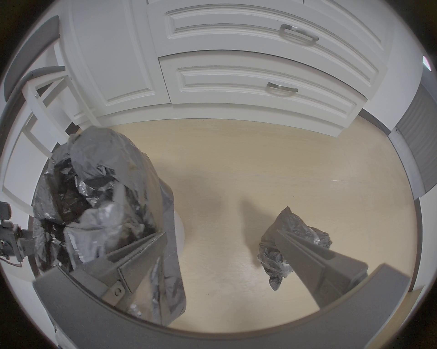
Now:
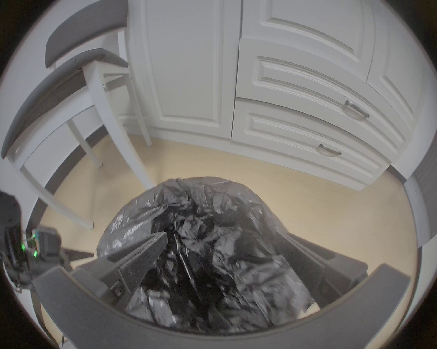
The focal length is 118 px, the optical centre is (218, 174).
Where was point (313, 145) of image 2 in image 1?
[261, 86]
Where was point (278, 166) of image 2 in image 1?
[230, 120]
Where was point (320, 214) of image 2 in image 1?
[286, 163]
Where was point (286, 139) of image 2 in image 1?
[227, 86]
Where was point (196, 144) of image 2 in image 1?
[144, 119]
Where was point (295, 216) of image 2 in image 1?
[252, 168]
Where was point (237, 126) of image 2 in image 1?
[171, 87]
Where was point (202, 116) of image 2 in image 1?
[137, 89]
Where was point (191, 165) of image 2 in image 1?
[139, 141]
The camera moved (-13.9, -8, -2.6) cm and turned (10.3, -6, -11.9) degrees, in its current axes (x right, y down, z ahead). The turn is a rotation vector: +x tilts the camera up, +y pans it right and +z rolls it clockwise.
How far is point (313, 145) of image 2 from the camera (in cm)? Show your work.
Match in image 1: (261, 86)
Lens distortion: too large to triangulate
Depth ~ 36.9 cm
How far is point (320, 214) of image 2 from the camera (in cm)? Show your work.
Match in image 1: (286, 163)
Lens distortion: too large to triangulate
Depth ~ 35.8 cm
